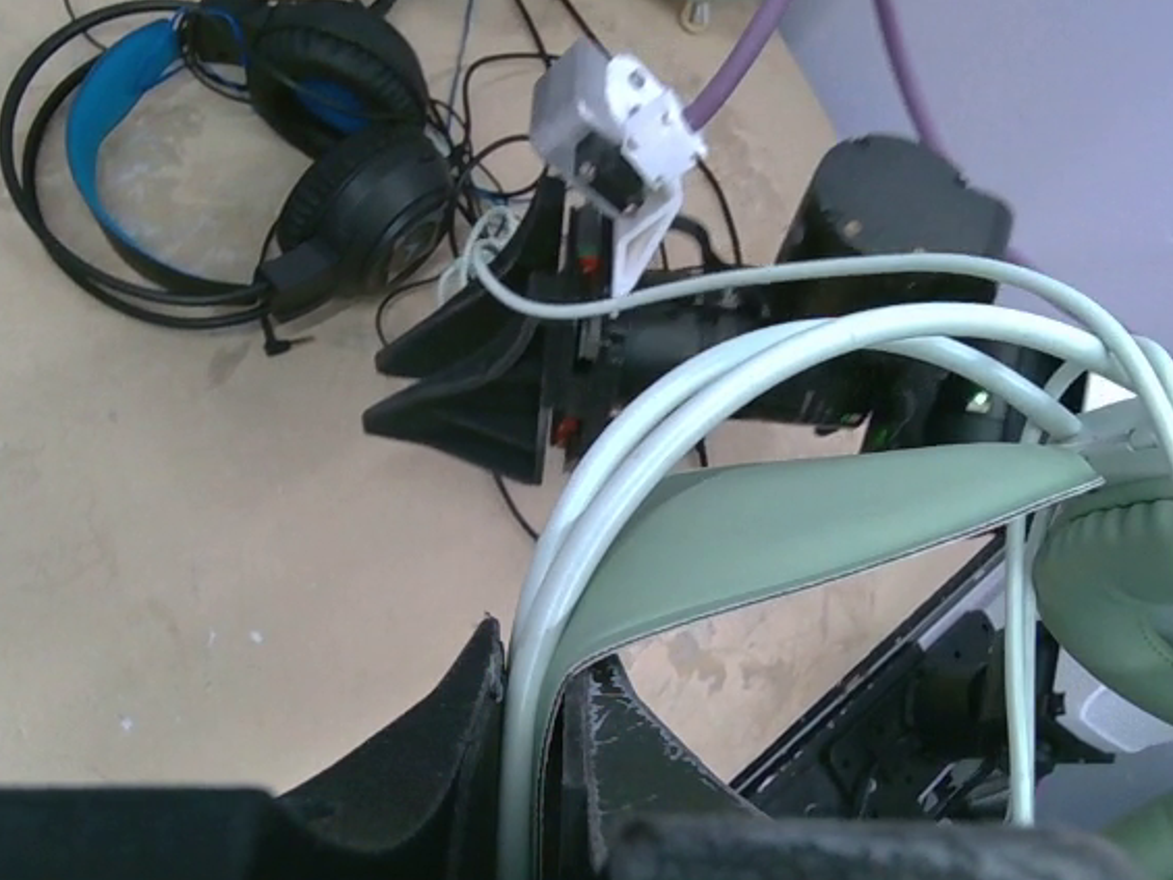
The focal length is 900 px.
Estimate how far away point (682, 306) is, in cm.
33.1
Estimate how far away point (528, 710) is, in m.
0.10
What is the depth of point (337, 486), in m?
0.51
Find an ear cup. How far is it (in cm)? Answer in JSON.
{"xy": [333, 69], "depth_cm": 46.5}
